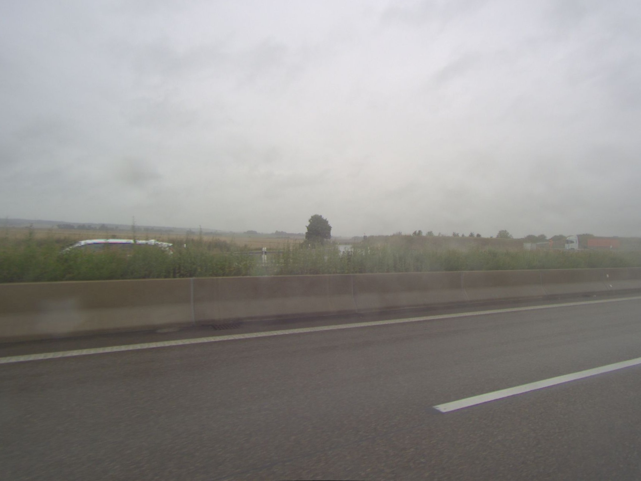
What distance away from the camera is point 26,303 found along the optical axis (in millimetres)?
6175

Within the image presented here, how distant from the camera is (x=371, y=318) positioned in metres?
9.01

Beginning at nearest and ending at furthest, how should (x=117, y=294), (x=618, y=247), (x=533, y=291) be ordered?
(x=117, y=294) → (x=533, y=291) → (x=618, y=247)

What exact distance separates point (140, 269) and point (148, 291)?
1.65 ft

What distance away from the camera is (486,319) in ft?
25.8

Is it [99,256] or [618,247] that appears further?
[618,247]

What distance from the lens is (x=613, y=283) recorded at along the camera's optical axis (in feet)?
45.7

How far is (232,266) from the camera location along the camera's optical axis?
27.0 ft

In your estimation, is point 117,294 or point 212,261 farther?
point 212,261

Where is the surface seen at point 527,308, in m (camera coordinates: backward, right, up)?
(-9.24, 4.89, -1.54)

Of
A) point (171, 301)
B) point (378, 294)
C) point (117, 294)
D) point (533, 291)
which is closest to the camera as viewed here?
point (117, 294)

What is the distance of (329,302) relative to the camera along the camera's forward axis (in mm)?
8562

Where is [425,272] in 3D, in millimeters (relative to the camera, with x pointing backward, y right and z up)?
(-10054, 2699, -793)

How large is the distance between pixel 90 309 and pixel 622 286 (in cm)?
1682

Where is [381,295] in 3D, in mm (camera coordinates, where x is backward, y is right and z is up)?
(-9335, 1456, -1250)

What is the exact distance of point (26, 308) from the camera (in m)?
6.18

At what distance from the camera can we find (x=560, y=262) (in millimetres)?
13270

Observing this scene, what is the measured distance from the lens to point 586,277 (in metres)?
13.5

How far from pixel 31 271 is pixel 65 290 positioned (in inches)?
24.4

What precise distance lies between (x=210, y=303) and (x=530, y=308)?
7.27 meters

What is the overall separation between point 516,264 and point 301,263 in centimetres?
723

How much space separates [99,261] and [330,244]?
4.91 meters

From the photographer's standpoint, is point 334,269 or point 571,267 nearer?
point 334,269
